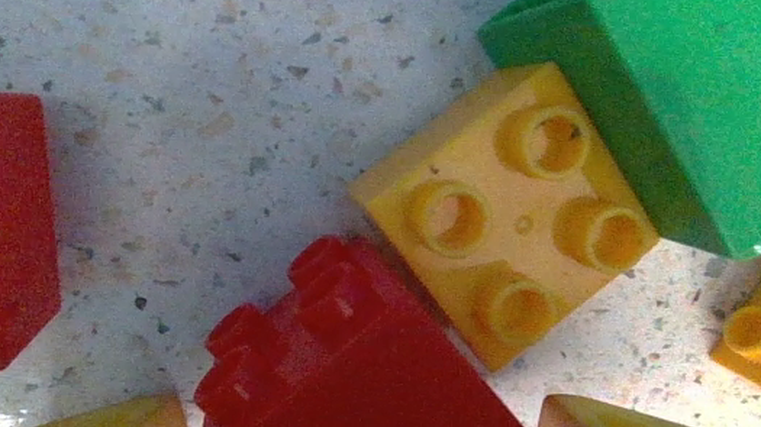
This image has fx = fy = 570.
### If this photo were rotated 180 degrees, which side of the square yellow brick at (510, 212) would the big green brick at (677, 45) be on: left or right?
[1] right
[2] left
2

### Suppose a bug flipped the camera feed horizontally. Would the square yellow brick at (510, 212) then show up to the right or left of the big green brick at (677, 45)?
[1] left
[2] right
2

